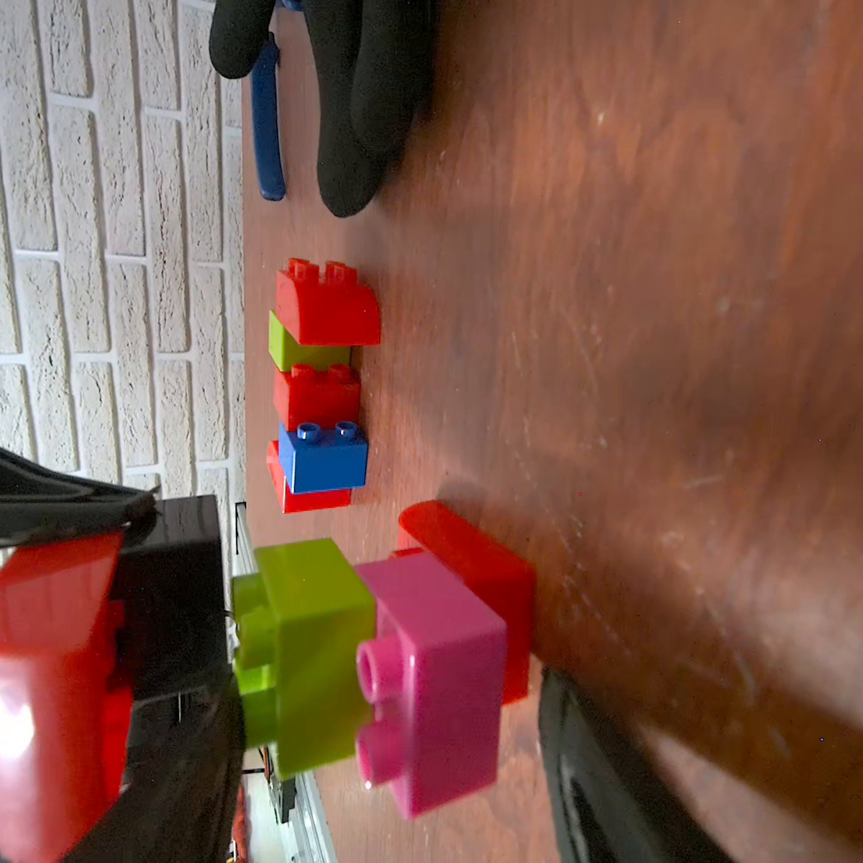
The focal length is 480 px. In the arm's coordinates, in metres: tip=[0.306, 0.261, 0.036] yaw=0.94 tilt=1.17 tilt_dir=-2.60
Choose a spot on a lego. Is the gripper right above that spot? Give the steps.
Lego: pixel (433, 657)
Spot straight below the gripper: (400, 699)
Offset right in the picture ≈ 0.014 m
Offset up in the picture ≈ 0.015 m
Picture right, in the arm's axes = (cos(yaw), sin(yaw)) = (cos(0.94), sin(0.94)) = (0.590, 0.808)
Picture up, in the arm's axes = (-sin(yaw), cos(yaw)) = (-0.808, 0.590)
Move = offset right · picture right + offset up · picture up = 0.014 · (0.590, 0.808) + 0.015 · (-0.808, 0.590) = (-0.004, 0.020) m
Goal = tip + move = (0.306, 0.261) + (-0.004, 0.020) = (0.302, 0.281) m
Distance to move = √((-0.004)² + 0.020²) = 0.02040 m
Lined up (within 0.02 m)? 0.02040 ≥ 0.02, so no
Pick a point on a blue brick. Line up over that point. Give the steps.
Blue brick: pixel (323, 457)
Spot straight below the gripper: (400, 699)
Offset right in the picture ≈ -0.107 m
Offset up in the picture ≈ 0.028 m
Picture right, in the arm's axes = (cos(yaw), sin(yaw)) = (cos(0.94), sin(0.94)) = (0.590, 0.808)
Picture up, in the arm's axes = (-sin(yaw), cos(yaw)) = (-0.808, 0.590)
Move = offset right · picture right + offset up · picture up = -0.107 · (0.590, 0.808) + 0.028 · (-0.808, 0.590) = (-0.086, -0.070) m
Goal = tip + move = (0.306, 0.261) + (-0.086, -0.070) = (0.220, 0.191) m
Distance to move = √((-0.086)² + (-0.070)²) = 0.111 m
Lined up before the move (within 0.02 m)? 0.111 ≥ 0.02, so no
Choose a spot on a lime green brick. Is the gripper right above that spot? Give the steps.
Lime green brick: pixel (318, 364)
Spot straight below the gripper: (400, 699)
Offset right in the picture ≈ -0.125 m
Offset up in the picture ≈ 0.062 m
Picture right, in the arm's axes = (cos(yaw), sin(yaw)) = (cos(0.94), sin(0.94)) = (0.590, 0.808)
Picture up, in the arm's axes = (-sin(yaw), cos(yaw)) = (-0.808, 0.590)
Move = offset right · picture right + offset up · picture up = -0.125 · (0.590, 0.808) + 0.062 · (-0.808, 0.590) = (-0.124, -0.064) m
Goal = tip + move = (0.306, 0.261) + (-0.124, -0.064) = (0.182, 0.197) m
Distance to move = √((-0.124)² + (-0.064)²) = 0.140 m
Lined up (within 0.02 m)? 0.140 ≥ 0.02, so no
